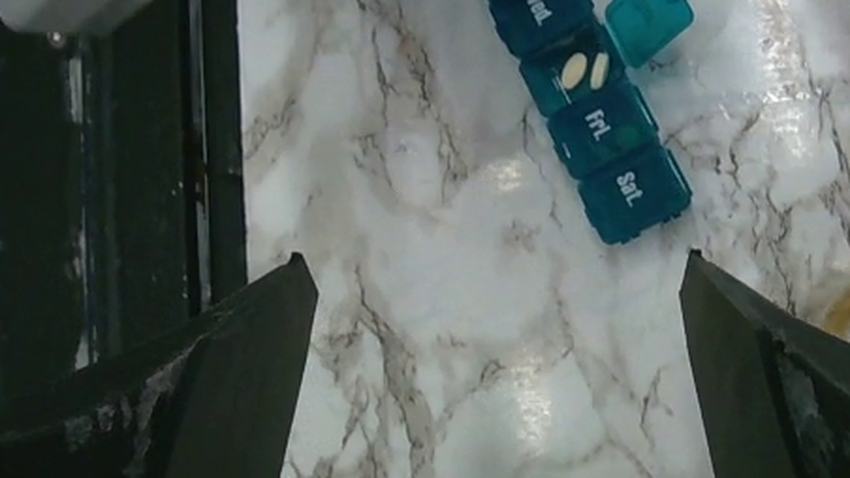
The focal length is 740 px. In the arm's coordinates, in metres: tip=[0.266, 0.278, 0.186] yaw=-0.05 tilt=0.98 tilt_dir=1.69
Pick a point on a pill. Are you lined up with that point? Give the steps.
Pill: pixel (572, 74)
Going straight down, the gripper lands at: (609, 267)
Gap right in the image ≈ -0.011 m
Gap up in the image ≈ 0.080 m
Image right, in the arm's axes = (cos(yaw), sin(yaw)) = (cos(-0.05), sin(-0.05)) = (0.999, -0.050)
Image up, in the arm's axes = (-sin(yaw), cos(yaw)) = (0.050, 0.999)
Move = gap right · image right + gap up · image up = -0.011 · (0.999, -0.050) + 0.080 · (0.050, 0.999) = (-0.007, 0.080) m
New position = tip + move = (0.266, 0.278) + (-0.007, 0.080) = (0.259, 0.358) m
Distance to move = √((-0.007)² + 0.080²) = 0.080 m
Lined up (within 0.02 m)? 0.080 ≥ 0.02, so no
